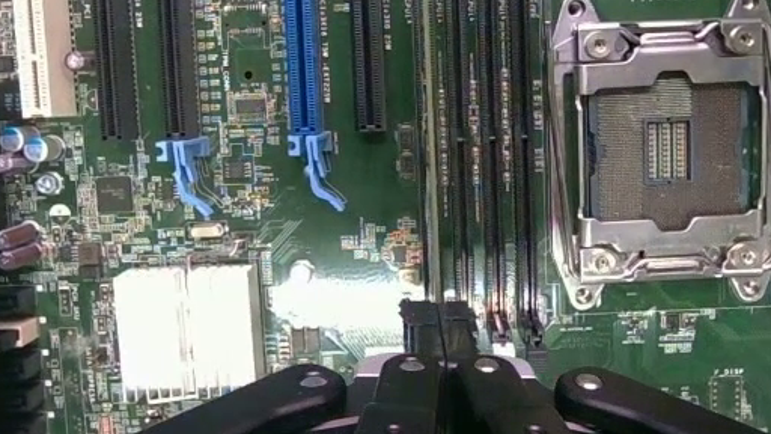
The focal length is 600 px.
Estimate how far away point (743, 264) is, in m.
0.191
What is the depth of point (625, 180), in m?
0.192
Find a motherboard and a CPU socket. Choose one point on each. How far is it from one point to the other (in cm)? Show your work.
Motherboard: pixel (312, 50), depth ~ 18.6 cm
CPU socket: pixel (670, 148), depth ~ 19.2 cm
Gap in the image plane ~ 11.9 cm
Depth gap = 19.2 - 18.6 = 0.6 cm
Total distance = sqrt(gap in the image plane**2 + depth gap**2) = sqrt(11.9**2 + 0.6**2) = 11.9 cm
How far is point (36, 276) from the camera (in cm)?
19.9
